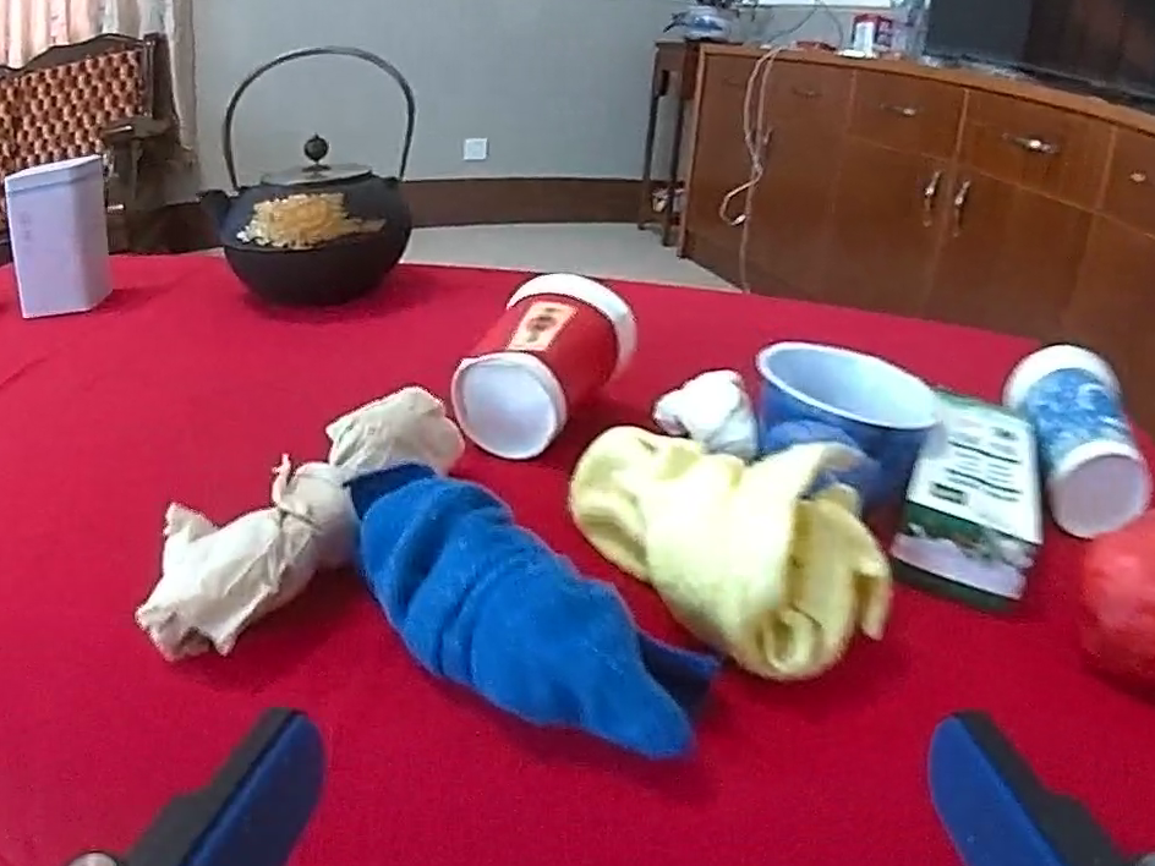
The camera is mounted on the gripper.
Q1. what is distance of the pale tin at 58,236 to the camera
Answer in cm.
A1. 45.0 cm

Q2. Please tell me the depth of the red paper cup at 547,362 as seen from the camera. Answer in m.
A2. 0.319 m

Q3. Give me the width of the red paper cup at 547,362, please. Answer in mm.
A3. 60 mm

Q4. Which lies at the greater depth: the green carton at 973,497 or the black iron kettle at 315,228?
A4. The black iron kettle

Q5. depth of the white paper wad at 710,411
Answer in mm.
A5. 330 mm

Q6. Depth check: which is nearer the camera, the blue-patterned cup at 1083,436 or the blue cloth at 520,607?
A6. The blue cloth

